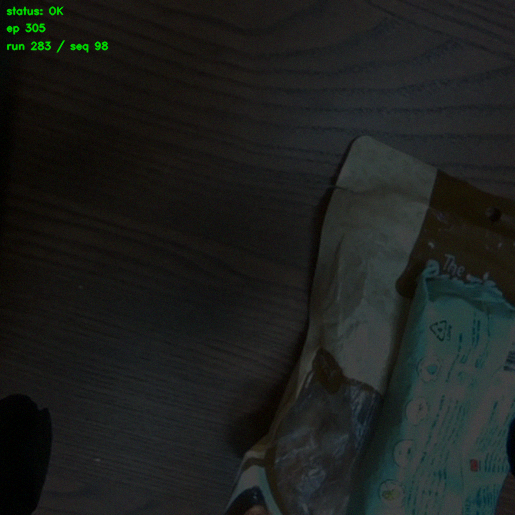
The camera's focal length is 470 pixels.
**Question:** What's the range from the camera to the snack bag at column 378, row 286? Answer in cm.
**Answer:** 21.1 cm

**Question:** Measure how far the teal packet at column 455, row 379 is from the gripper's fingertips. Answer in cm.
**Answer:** 13.9 cm

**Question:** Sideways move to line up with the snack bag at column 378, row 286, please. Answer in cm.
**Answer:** 5.2 cm right

